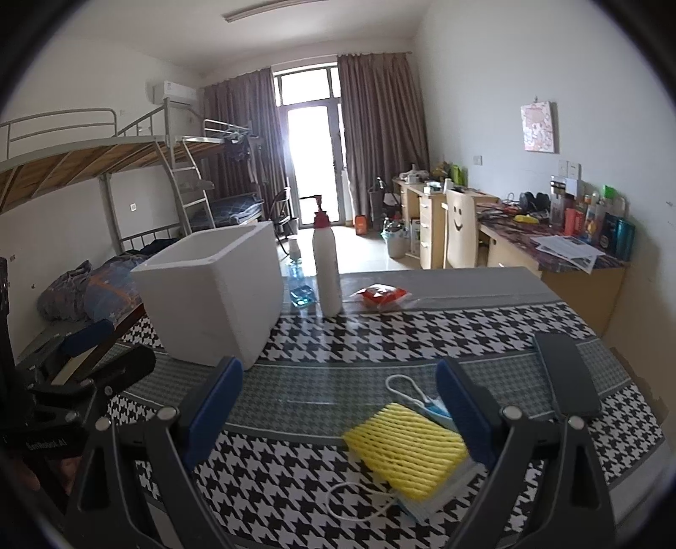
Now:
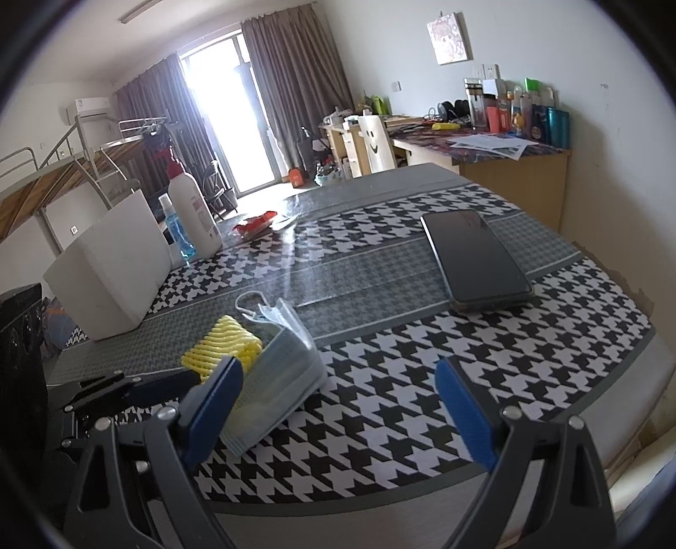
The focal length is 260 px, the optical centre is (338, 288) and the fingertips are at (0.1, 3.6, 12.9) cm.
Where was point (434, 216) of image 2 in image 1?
[543, 336]
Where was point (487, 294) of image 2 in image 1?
[578, 410]
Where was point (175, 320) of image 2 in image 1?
[308, 380]
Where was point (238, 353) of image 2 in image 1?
[452, 459]
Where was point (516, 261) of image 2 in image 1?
[593, 384]
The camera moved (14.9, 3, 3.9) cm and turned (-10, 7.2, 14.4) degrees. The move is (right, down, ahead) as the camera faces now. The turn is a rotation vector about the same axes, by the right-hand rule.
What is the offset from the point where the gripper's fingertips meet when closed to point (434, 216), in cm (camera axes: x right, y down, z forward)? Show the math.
Match in image 1: (543, 336)
Lens distortion: too large to triangulate
Depth ≈ 28.6 cm
Right of the camera ≈ 11.4 cm
Down from the camera ≈ -8.5 cm
Offset = (right, down, depth) − fingertips = (11.4, -8.5, 28.6) − (0.1, 3.6, 12.9) = (11.3, -12.1, 15.7) cm
Is that point where the fingertips would close? no
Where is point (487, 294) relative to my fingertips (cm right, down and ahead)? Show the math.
Match in image 1: (578, 410)
Lens distortion: too large to triangulate
Depth ≈ 17.7 cm
Right of the camera ≈ 11.5 cm
Down from the camera ≈ 0.5 cm
Offset = (right, down, depth) − fingertips = (11.5, 0.5, 17.7) − (0.1, 3.6, 12.9) = (11.4, -3.1, 4.8) cm
Is that point where the fingertips would close? no
